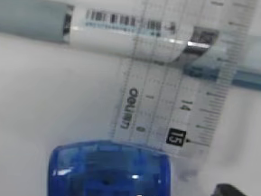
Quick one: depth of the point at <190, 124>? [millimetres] about 129 millimetres
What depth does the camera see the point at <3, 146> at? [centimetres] about 14.3 centimetres
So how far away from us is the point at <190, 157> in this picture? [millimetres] about 132 millimetres
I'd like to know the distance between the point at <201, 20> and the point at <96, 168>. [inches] about 2.0 inches
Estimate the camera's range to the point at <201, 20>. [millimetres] about 123 millimetres
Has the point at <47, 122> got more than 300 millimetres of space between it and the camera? no
